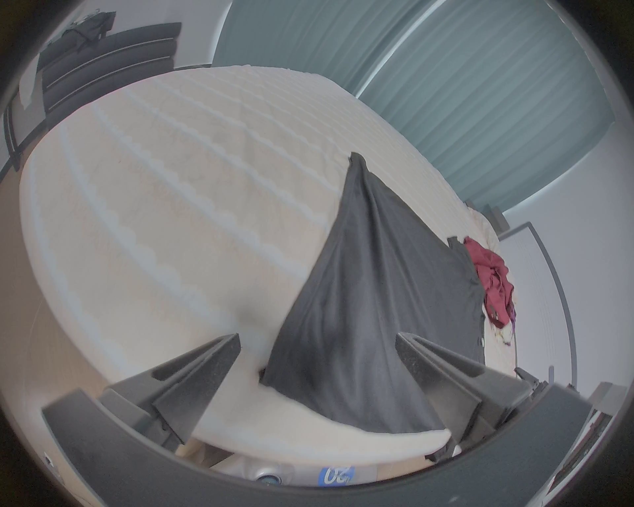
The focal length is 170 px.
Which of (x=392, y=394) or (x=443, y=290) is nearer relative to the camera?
(x=392, y=394)

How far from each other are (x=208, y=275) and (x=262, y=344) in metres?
0.07

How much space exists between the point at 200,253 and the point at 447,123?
1.75 meters

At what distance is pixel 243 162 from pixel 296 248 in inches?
5.44

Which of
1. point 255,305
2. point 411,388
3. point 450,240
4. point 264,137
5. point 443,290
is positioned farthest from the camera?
point 450,240

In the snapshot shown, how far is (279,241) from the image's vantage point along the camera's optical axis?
17.8 cm

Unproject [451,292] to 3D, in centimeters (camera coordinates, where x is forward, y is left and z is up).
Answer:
(32.4, -30.9, -9.1)

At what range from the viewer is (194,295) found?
4.65 inches

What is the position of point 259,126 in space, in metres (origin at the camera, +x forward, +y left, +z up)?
(0.251, 0.100, 0.223)

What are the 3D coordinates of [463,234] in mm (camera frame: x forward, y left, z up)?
(627, -668, 83)

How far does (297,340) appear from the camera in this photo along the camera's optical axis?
136 millimetres

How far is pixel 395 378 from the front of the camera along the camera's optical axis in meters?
0.17

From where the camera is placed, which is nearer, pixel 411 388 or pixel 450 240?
pixel 411 388

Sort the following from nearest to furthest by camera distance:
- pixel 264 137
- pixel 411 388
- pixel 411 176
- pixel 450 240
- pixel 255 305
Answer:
pixel 255 305
pixel 411 388
pixel 264 137
pixel 450 240
pixel 411 176

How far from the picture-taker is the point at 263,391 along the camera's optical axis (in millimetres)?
111

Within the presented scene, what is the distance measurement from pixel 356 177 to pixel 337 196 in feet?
0.26

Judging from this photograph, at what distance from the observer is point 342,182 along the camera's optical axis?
28.6cm

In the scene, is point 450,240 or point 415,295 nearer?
point 415,295

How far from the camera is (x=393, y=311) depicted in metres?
0.21

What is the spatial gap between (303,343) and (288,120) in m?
0.40

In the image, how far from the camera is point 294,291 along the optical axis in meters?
0.16

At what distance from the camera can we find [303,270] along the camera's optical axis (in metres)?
0.18

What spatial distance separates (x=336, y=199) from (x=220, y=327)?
0.729 feet
